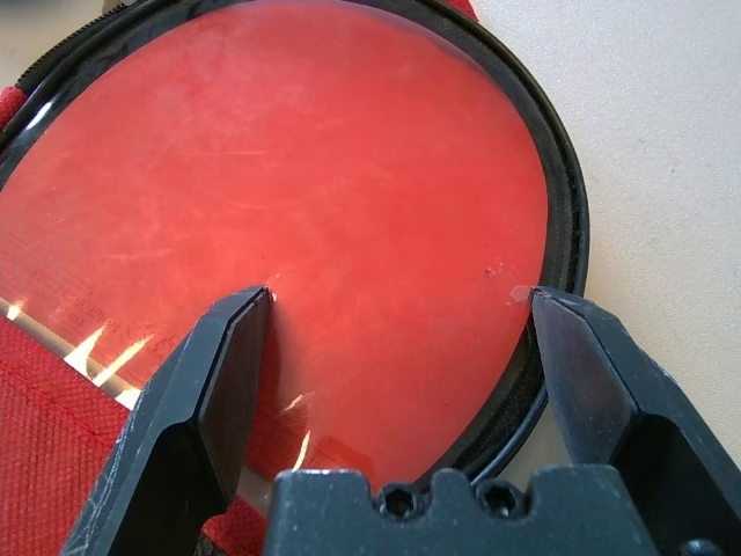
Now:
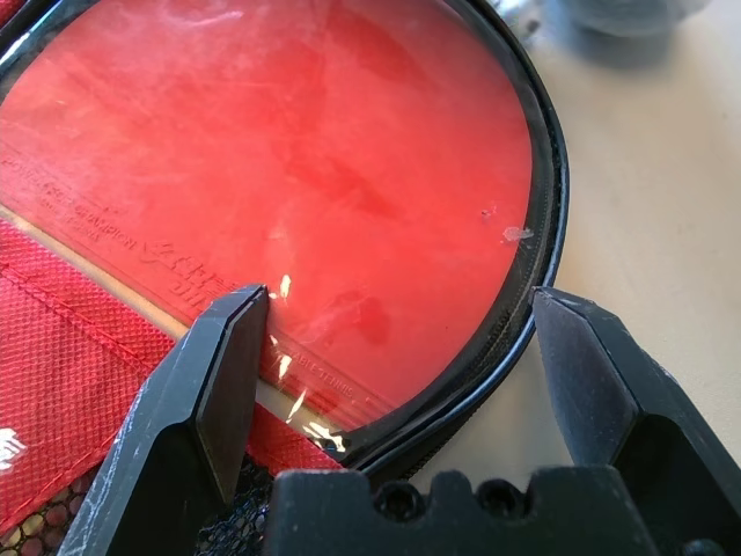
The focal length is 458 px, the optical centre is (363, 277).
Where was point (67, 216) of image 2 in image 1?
[55, 301]
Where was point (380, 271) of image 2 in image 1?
[373, 343]
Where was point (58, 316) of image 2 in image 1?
[37, 409]
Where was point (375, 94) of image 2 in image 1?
[369, 148]
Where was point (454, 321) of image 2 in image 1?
[455, 397]
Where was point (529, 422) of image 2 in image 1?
hidden
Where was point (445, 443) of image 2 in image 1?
hidden
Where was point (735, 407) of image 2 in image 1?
out of view
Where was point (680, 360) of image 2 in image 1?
[733, 432]
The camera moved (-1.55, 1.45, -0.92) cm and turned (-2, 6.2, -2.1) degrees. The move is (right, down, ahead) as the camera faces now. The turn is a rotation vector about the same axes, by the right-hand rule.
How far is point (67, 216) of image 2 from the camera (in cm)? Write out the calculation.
Match in image 1: (55, 301)
Lens distortion: small
Corrected for the turn = (55, 301) rotated by (2, -6.2, 2.1) degrees = (-23, 273)
Disparity in x = -23 - 67 = -90 px
Pixels from centre = -23 - 363 = -386 px
Depth = (focal length × move right - pixels from centre × move ahead) / disparity = (458 × (-1.55) - (-386) × (-0.92)) / (-90) = (-709.9 - 355.12) / (-90) = -1065.02 / (-90) = 11.8 cm
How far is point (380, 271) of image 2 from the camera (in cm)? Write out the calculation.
Match in image 1: (373, 343)
Lens distortion: small
Corrected for the turn = (373, 343) rotated by (2, -6.2, 2.1) degrees = (321, 326)
Disparity in x = 321 - 380 = -59 px
Pixels from centre = 321 - 363 = -42 px
Depth = (focal length × move right - pixels from centre × move ahead) / disparity = (458 × (-1.55) - (-42) × (-0.92)) / (-59) = (-709.9 - 38.64) / (-59) = -748.54 / (-59) = 12.7 cm
